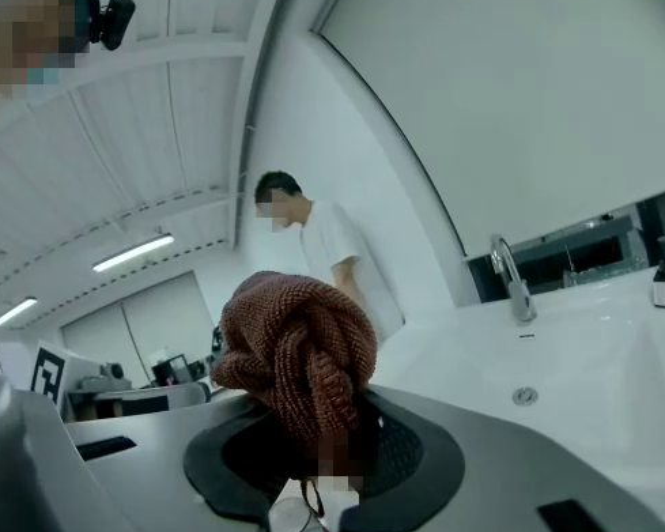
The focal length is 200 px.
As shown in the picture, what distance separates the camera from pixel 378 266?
965 mm

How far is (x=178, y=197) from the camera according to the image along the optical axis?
7.163 feet

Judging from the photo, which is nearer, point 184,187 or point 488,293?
point 488,293

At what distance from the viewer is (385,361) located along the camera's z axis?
2.178 ft

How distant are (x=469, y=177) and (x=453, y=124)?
8.34 inches

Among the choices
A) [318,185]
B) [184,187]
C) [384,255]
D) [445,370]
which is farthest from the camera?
[184,187]

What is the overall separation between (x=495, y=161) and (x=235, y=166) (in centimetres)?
229.8

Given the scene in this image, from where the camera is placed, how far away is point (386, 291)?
3.000 feet

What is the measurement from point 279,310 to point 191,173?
2.697m

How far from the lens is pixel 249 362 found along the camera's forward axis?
7.6 cm

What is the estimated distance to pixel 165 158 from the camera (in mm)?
1594

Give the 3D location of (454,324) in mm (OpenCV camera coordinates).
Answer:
(418, 193, 628)

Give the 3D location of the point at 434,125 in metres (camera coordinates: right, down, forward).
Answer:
(0.408, -0.567, 0.706)

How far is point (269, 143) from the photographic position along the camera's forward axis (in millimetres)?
1516

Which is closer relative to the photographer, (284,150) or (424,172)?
(424,172)

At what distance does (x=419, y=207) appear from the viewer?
0.749 metres

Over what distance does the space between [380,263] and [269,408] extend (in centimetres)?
91.8

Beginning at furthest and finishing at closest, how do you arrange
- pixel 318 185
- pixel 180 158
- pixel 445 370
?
pixel 180 158 > pixel 318 185 > pixel 445 370

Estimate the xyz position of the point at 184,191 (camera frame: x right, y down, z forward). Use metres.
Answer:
(-1.810, -0.958, 2.153)

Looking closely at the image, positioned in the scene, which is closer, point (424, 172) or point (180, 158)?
point (424, 172)

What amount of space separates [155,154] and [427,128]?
2248 mm

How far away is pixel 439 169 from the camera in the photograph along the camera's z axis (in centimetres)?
76.0

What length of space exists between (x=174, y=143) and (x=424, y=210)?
2.203 meters
